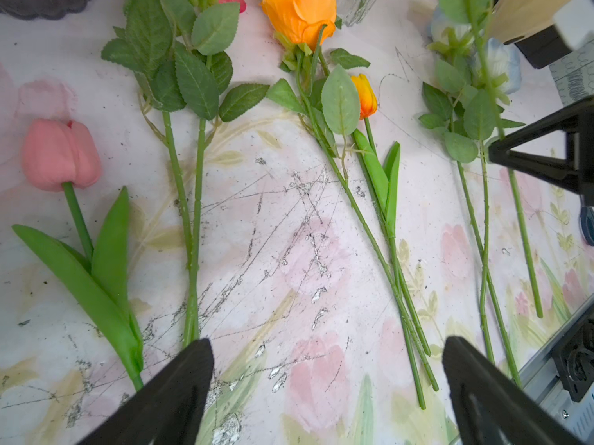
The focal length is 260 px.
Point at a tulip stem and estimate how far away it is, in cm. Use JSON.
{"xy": [68, 188], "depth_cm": 17.1}
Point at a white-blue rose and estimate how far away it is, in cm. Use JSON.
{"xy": [503, 55], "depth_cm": 37.5}
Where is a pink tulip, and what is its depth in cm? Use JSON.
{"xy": [60, 154], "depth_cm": 16.1}
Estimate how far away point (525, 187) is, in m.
0.44
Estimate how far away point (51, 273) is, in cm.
17.4
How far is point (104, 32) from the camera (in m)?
0.21
